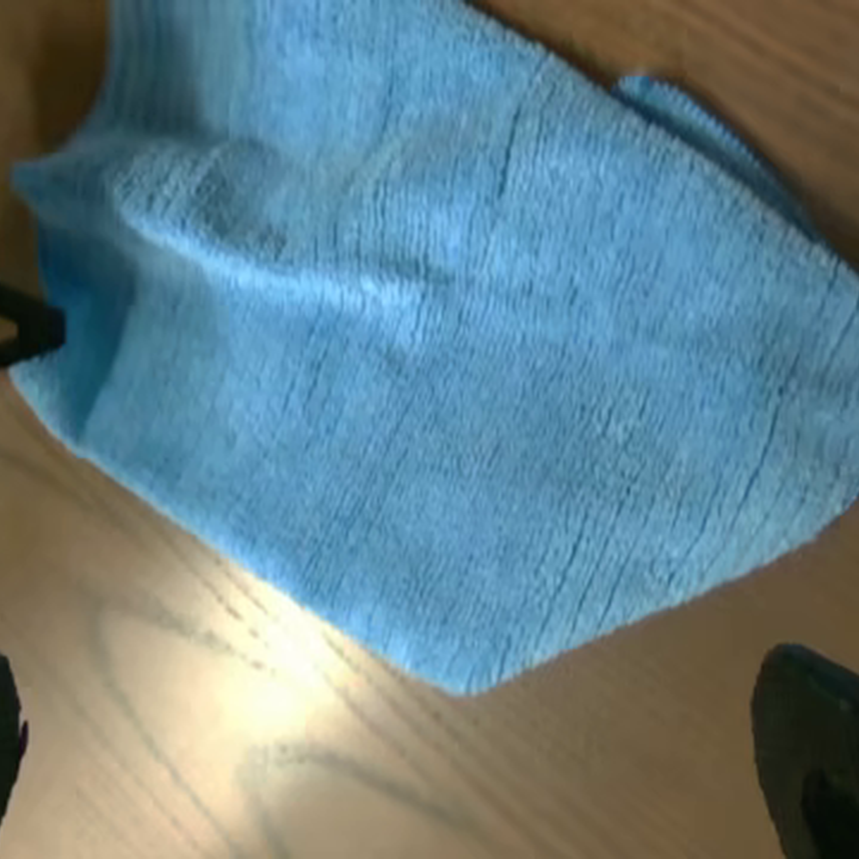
Which way is the sky-blue cloth @ (485,359), left or right of the gripper jaws? Answer in JSON.
Answer:
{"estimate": "right"}
